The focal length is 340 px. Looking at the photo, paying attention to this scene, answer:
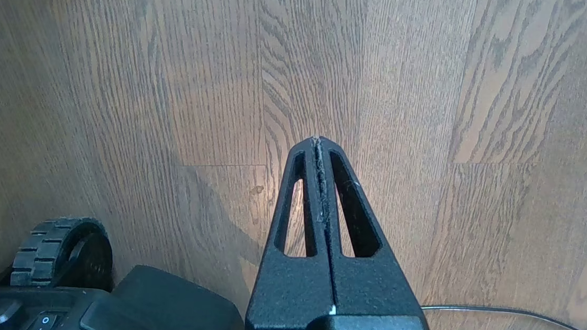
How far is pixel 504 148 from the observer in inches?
17.85

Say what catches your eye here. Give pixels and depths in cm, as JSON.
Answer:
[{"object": "base wheel", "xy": [62, 251], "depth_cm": 42.0}]

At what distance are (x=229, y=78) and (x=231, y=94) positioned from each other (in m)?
0.021

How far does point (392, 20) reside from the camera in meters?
0.392

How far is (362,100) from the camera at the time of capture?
43.0 centimetres

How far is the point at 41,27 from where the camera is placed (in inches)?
15.82

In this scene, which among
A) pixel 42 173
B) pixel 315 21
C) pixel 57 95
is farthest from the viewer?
pixel 42 173

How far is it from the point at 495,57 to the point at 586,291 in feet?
1.430

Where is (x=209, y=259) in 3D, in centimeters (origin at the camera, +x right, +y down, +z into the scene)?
(-13.4, 15.2, 54.1)

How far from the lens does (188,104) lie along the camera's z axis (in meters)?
0.439

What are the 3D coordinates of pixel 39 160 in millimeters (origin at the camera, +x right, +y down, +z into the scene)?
(-361, -6, 476)

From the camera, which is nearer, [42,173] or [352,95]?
[352,95]

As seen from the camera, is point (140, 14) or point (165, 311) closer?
point (140, 14)

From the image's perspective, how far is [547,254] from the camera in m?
0.526

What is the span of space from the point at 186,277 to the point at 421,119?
1.427 feet

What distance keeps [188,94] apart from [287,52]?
0.137 meters

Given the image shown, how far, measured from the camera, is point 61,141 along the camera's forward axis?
1.522 ft

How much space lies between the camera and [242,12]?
392mm
